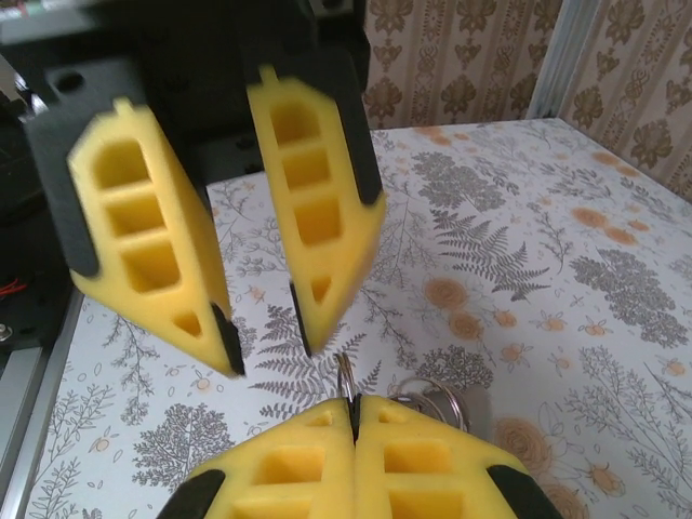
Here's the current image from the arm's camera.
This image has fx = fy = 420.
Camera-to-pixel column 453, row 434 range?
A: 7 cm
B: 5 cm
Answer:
A
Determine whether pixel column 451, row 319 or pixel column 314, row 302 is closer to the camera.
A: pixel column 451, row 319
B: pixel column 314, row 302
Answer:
B
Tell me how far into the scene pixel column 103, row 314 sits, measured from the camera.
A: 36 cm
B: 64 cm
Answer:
A
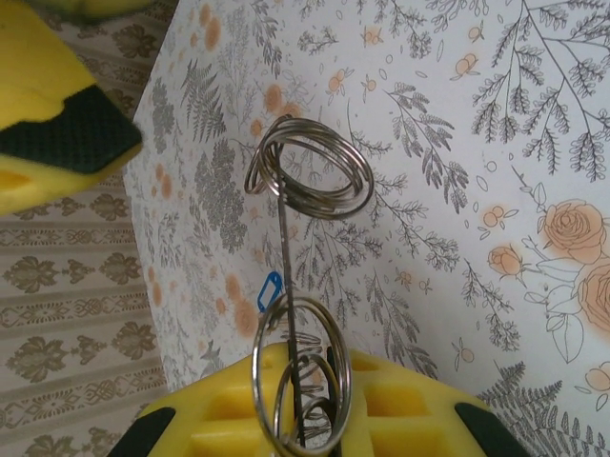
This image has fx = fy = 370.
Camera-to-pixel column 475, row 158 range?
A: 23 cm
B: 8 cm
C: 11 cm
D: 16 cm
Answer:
A
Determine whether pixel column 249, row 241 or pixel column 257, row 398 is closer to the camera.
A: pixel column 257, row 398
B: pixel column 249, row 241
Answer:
A
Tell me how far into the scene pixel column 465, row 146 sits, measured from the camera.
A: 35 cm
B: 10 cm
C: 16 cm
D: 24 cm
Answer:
D
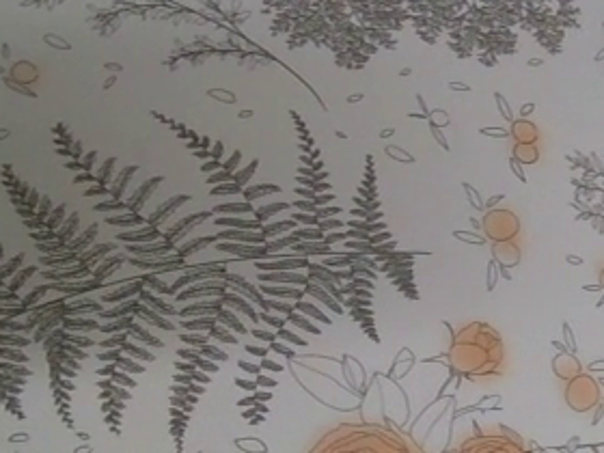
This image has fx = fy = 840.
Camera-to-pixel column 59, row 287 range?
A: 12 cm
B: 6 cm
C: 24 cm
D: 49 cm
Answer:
C
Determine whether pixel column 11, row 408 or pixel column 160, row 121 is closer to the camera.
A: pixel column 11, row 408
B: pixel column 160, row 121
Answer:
A
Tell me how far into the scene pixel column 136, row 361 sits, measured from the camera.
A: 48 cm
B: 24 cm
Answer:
B
